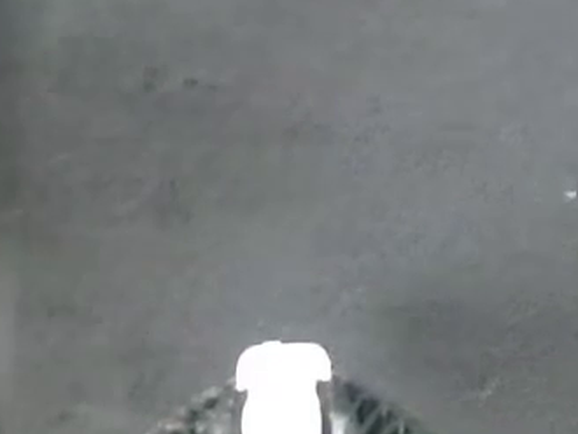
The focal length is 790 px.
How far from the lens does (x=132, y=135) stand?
0.529ft

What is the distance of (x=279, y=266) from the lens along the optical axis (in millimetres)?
164

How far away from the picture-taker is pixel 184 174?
0.162 meters

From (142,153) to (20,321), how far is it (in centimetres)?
4.3

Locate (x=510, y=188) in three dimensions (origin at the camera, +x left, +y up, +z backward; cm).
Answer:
(-4.6, 0.6, -16.3)

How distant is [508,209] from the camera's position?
16.3 cm

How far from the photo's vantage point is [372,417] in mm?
115

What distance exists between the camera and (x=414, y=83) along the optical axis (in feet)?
0.528

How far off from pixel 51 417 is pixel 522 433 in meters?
0.100

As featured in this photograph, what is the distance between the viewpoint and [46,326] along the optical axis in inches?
6.49

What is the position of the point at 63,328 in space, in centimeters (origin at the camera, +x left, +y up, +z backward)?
(4.6, -2.3, -16.5)

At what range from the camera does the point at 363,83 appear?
6.33 inches

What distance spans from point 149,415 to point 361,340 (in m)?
0.047

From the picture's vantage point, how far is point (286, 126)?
0.161 metres

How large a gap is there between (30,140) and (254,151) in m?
0.044

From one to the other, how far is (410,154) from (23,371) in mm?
91

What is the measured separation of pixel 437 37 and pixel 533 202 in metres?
0.039

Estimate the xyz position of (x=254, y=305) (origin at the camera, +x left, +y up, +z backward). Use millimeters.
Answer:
(7, -18, -165)
